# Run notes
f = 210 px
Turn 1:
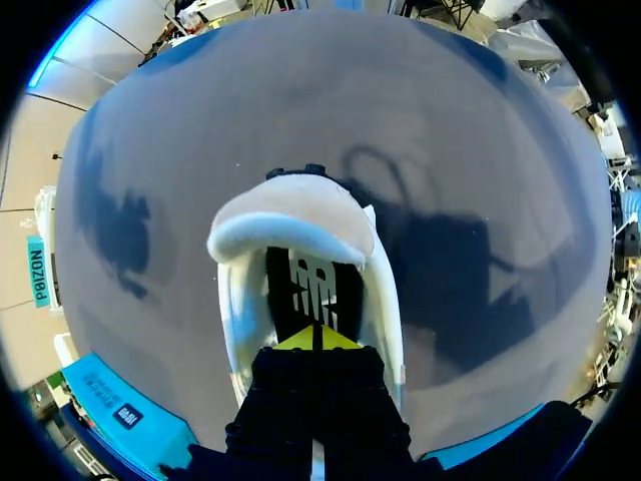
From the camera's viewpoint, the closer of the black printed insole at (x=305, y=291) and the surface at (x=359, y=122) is the black printed insole at (x=305, y=291).
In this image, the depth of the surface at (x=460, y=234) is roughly 15.8 centimetres.
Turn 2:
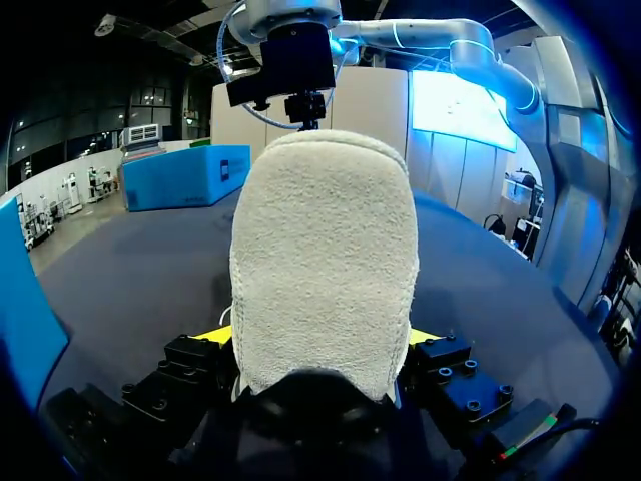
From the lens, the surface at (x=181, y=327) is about 13.4 centimetres away.
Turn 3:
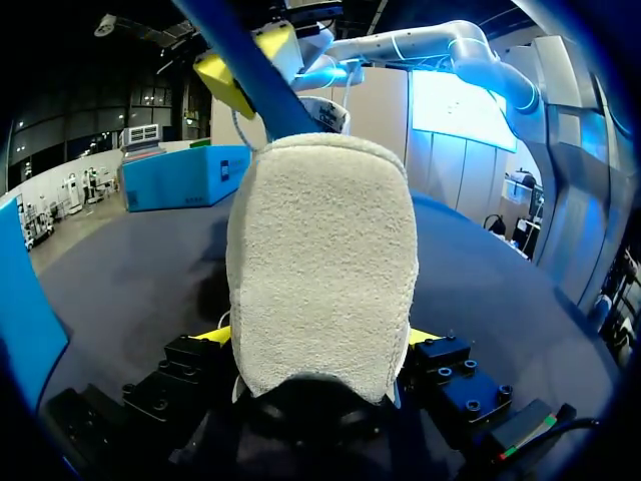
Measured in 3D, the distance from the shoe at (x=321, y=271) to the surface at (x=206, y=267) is 19.9 centimetres.
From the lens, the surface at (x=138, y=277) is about 18.3 centimetres away.
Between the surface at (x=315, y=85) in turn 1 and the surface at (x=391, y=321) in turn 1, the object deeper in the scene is the surface at (x=315, y=85) in turn 1.
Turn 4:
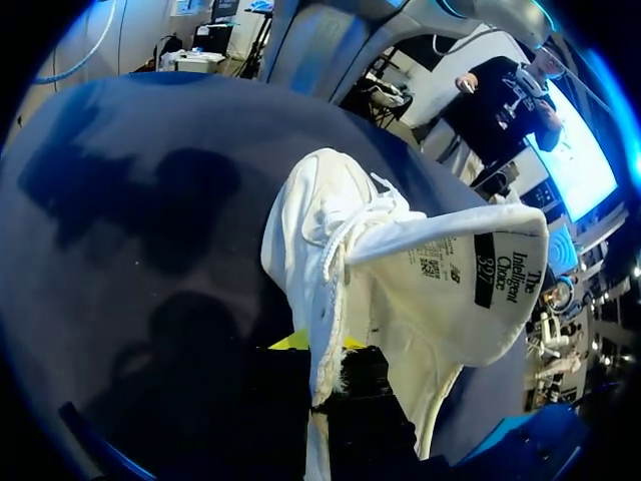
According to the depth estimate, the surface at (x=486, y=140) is 70.3 centimetres from the camera.
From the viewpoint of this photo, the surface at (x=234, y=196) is 18.5 centimetres away.
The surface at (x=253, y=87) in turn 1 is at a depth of 16.4 centimetres.
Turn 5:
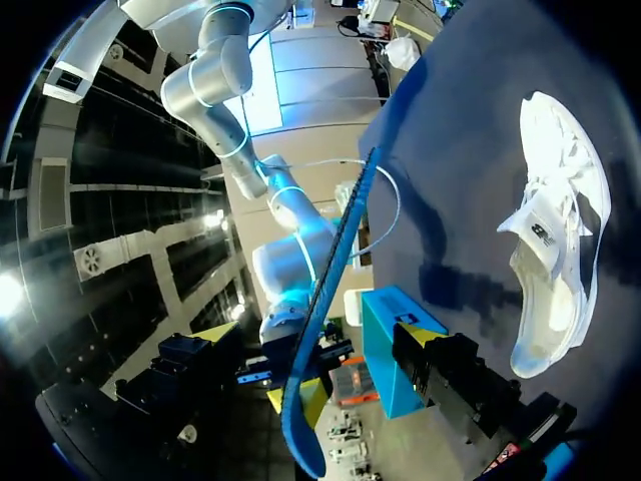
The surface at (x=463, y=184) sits 31.7 centimetres from the camera.
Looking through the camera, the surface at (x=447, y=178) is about 36.5 centimetres away.
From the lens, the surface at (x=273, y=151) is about 196.2 centimetres away.
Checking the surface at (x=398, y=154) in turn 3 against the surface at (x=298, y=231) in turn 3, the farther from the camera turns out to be the surface at (x=398, y=154) in turn 3.
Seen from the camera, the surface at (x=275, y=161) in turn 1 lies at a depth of 16.8 centimetres.
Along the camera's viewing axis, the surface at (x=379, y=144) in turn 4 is 33.7 centimetres out.
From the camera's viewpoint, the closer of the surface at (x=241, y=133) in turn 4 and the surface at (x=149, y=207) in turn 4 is the surface at (x=149, y=207) in turn 4.
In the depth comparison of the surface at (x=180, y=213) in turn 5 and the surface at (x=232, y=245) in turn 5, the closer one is the surface at (x=180, y=213) in turn 5.
